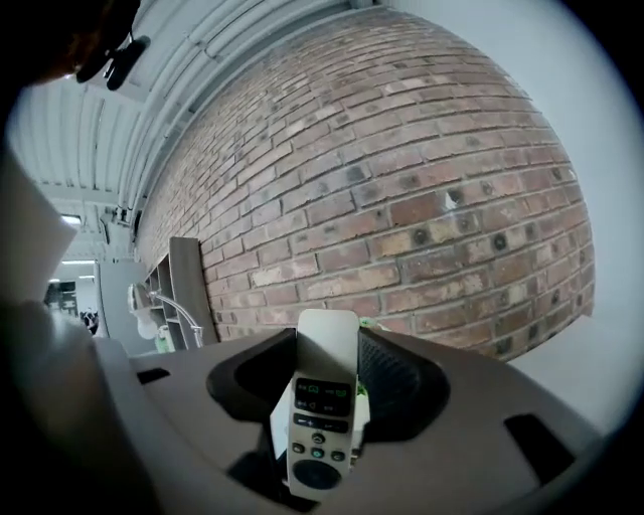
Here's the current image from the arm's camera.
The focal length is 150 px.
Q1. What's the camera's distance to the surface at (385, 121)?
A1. 11.3 inches

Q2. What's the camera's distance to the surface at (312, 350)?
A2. 3.7 inches

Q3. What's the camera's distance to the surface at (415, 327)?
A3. 10.9 inches

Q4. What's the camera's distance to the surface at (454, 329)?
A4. 9.6 inches

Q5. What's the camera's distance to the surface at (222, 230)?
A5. 19.8 inches

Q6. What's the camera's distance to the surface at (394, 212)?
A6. 11.5 inches

